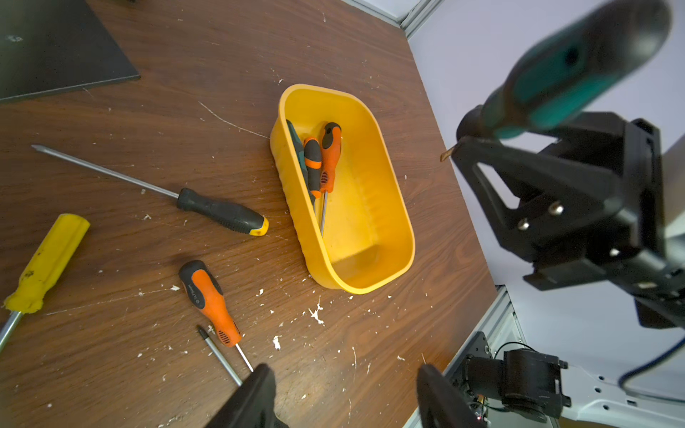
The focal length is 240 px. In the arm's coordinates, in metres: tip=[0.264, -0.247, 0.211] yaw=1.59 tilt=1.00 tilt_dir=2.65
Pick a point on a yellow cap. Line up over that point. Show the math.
Yellow cap: pixel (261, 230)
Where the gripper would land: (229, 344)
Error right in the picture ~ 0.014 m
Error up in the picture ~ 0.108 m
Picture right, in the arm's axes = (cos(yaw), sin(yaw)) = (cos(1.59), sin(1.59)) = (-0.019, 1.000)
Picture up, in the arm's axes = (-sin(yaw), cos(yaw)) = (-1.000, -0.019)
Move = error right * picture right + error up * picture up = 0.014 * (-0.019, 1.000) + 0.108 * (-1.000, -0.019) = (-0.108, 0.012) m
Goal = tip + move = (0.264, -0.247) + (-0.108, 0.012) = (0.156, -0.235) m
Length of the move = sqrt((-0.108)**2 + 0.012**2) = 0.109 m
Lined up before the move (within 0.02 m)? 0.109 >= 0.02, so no
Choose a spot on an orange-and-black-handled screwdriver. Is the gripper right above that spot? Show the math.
Orange-and-black-handled screwdriver: pixel (208, 300)
Where the gripper would land: (229, 344)
Error right in the picture ~ -0.025 m
Error up in the picture ~ 0.035 m
Picture right, in the arm's axes = (cos(yaw), sin(yaw)) = (cos(1.59), sin(1.59)) = (-0.019, 1.000)
Picture up, in the arm's axes = (-sin(yaw), cos(yaw)) = (-1.000, -0.019)
Move = error right * picture right + error up * picture up = -0.025 * (-0.019, 1.000) + 0.035 * (-1.000, -0.019) = (-0.035, -0.026) m
Goal = tip + move = (0.264, -0.247) + (-0.035, -0.026) = (0.229, -0.273) m
Length of the move = sqrt((-0.035)**2 + (-0.026)**2) = 0.044 m
Lined up (within 0.02 m)? 0.044 >= 0.02, so no
